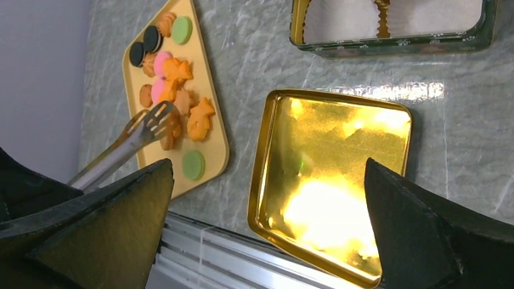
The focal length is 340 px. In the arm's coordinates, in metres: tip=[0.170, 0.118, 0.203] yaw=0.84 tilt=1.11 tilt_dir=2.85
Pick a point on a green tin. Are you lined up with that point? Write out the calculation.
Green tin: at (391, 46)
Going straight down, the gripper lands at: (416, 159)
Offset right in the image ~ -0.005 m
Offset up in the image ~ 0.095 m
Image right, in the arm's axes = (cos(yaw), sin(yaw)) = (cos(0.84), sin(0.84)) = (0.667, 0.745)
Image up, in the arm's axes = (-sin(yaw), cos(yaw)) = (-0.745, 0.667)
Move = offset right * image right + offset up * image up = -0.005 * (0.667, 0.745) + 0.095 * (-0.745, 0.667) = (-0.074, 0.060) m
Goal = tip + move = (0.170, 0.118) + (-0.074, 0.060) = (0.096, 0.178) m
Length of the move = sqrt((-0.074)**2 + 0.060**2) = 0.095 m
Lined up (within 0.02 m)? 0.095 >= 0.02, so no
